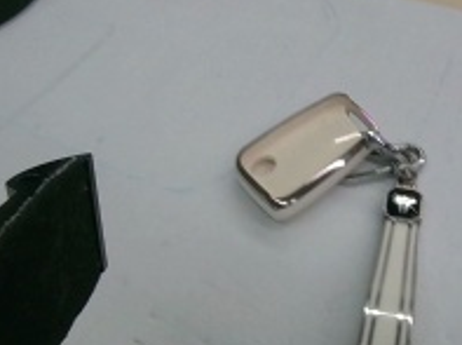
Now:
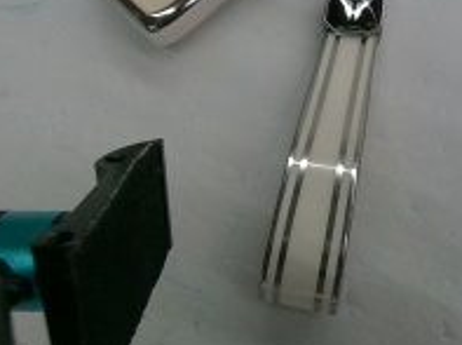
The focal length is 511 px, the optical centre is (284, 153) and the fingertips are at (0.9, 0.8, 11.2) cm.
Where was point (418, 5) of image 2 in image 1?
[442, 208]
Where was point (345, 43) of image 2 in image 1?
[398, 226]
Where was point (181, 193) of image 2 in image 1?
[288, 318]
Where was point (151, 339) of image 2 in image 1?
out of view
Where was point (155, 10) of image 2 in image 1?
[279, 197]
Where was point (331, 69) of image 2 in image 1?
[390, 242]
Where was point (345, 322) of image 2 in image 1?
out of view
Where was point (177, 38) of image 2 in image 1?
[288, 216]
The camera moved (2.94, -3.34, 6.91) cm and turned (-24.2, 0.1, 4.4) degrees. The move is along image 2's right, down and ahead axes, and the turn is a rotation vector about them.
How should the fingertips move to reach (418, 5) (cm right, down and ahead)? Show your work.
In image 1: (442, 208)
Lens distortion: small
Corrected for the turn = (442, 208) rotated by (24.2, -0.1, -4.4) degrees = (444, -27)
Shift in y = -27 - 5 = -32 px
Pixels from centre = -27 - 153 = -180 px
Depth = (focal length * move down - pixels from centre * move ahead) / shift = (511 * (-3.34) - (-180) * 6.91) / (-32) = (-1706.74 - (-1243.8)) / (-32) = -462.94 / (-32) = 14.5 cm
Right of the camera = (x - centre x) * depth / focal length = (418 - 284) * 14.5 / 511 = 3.8 cm
Down from the camera = (y - centre y) * depth / focal length = (5 - 153) * 14.5 / 511 = -4.2 cm
Offset = (right, down, depth) - fingertips = (3.8, -4.2, 14.5) - (0.9, 0.8, 11.2) = (2.9, -5.0, 3.3) cm
Between the fingers? no
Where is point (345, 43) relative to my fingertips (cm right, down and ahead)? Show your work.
In image 1: (398, 226)
Lens distortion: small
Corrected for the turn = (398, 226) rotated by (24.2, -0.1, -4.4) degrees = (398, -3)
Shift in x = 398 - 345 = 53 px
Pixels from centre = 398 - 284 = 114 px
Depth = (focal length * move right - pixels from centre * move ahead) / shift = (511 * 2.94 - 114 * 6.91) / 53 = (1502.34 - 787.74) / 53 = 714.6 / 53 = 13.5 cm
Right of the camera = (x - centre x) * depth / focal length = (345 - 284) * 13.5 / 511 = 1.6 cm
Down from the camera = (y - centre y) * depth / focal length = (43 - 153) * 13.5 / 511 = -2.9 cm
Offset = (right, down, depth) - fingertips = (1.6, -2.9, 13.5) - (0.9, 0.8, 11.2) = (0.7, -3.7, 2.3) cm
Between the fingers? no
